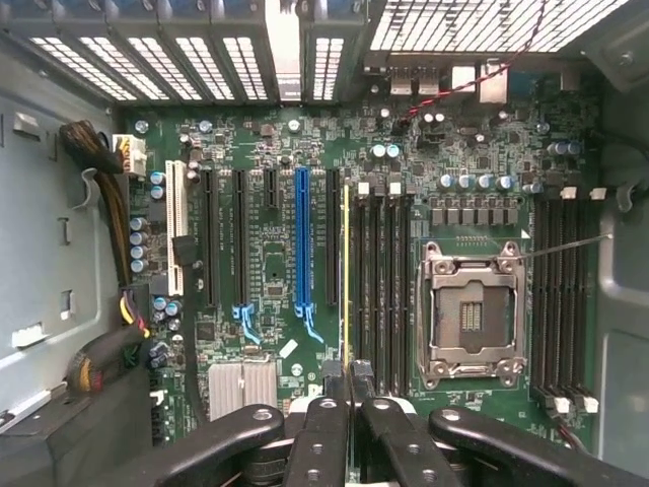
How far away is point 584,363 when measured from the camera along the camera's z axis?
10.99 inches

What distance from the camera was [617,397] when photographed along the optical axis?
268mm

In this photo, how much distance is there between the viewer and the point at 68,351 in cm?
20.9

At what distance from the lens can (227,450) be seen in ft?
0.283

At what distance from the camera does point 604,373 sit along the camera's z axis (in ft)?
0.908

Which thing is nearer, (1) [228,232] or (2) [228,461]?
(2) [228,461]

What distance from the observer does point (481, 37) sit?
21.6 centimetres

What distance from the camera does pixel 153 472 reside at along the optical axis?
7.6cm

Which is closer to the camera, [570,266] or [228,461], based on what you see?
[228,461]

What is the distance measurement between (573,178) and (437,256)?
0.357 feet

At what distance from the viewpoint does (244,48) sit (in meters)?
0.180

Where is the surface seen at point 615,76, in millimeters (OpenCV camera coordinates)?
(163, -96, 220)

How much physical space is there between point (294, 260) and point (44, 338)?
145 mm

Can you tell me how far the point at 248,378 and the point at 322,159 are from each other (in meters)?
0.155

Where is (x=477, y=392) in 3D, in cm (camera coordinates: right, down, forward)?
(10.9, 10.2, 28.2)

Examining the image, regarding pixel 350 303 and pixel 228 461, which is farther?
pixel 350 303

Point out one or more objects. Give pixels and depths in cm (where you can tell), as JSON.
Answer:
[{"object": "ram", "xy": [344, 273]}, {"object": "socket", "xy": [473, 317], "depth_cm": 27.7}]

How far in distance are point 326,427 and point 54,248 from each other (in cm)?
17.7
